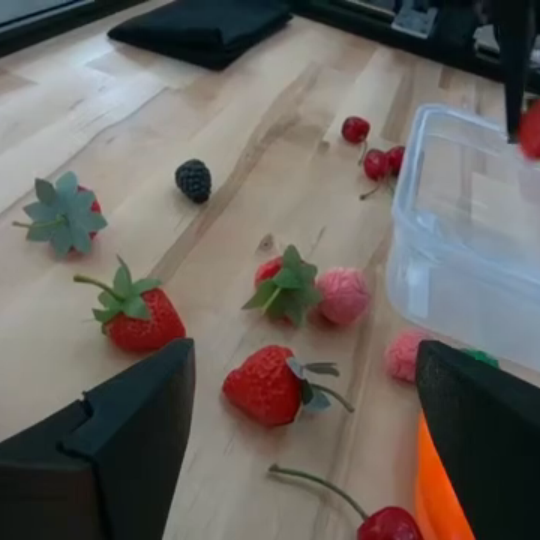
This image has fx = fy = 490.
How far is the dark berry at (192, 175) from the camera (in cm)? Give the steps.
True size: about 2.8 cm
Opposite edges: (192, 159), (192, 201)
Size in pixels = 201 - 159 = 42 px
Depth = focal length * true size / size in pixels = 490 * 2.8 / 42 = 32.7 cm
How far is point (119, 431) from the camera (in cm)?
6.5
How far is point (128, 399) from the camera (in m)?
0.074
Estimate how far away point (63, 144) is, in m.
0.335
